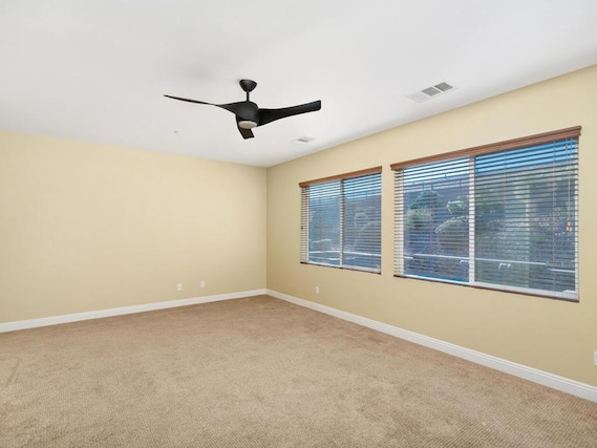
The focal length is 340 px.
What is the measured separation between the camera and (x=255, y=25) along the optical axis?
7.08ft

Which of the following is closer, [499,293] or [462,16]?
[462,16]

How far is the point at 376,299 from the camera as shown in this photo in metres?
4.51

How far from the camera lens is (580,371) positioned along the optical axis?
2764mm

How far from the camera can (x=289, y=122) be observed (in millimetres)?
4034

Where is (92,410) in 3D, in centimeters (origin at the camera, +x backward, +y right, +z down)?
(-243, -151, 137)

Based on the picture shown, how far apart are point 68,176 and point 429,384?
206 inches

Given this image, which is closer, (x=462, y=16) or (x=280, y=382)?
(x=462, y=16)

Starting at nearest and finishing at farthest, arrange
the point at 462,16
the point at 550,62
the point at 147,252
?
1. the point at 462,16
2. the point at 550,62
3. the point at 147,252

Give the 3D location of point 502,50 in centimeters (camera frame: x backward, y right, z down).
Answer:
(-249, 149, -127)

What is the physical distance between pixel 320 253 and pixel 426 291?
212 cm

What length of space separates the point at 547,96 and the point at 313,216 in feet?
11.7

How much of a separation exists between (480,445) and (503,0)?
2.68m

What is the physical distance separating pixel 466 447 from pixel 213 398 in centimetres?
180

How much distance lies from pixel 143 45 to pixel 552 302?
152 inches

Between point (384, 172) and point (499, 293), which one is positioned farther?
point (384, 172)

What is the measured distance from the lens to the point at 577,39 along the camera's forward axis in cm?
236

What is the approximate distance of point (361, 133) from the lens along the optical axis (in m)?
4.57

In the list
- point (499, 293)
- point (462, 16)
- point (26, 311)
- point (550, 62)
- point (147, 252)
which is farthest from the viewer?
point (147, 252)

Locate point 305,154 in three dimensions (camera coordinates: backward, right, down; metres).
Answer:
(-5.79, 0.12, -1.19)

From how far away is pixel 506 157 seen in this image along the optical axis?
3.29m

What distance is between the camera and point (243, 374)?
122 inches

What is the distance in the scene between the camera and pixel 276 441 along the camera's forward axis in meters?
2.13
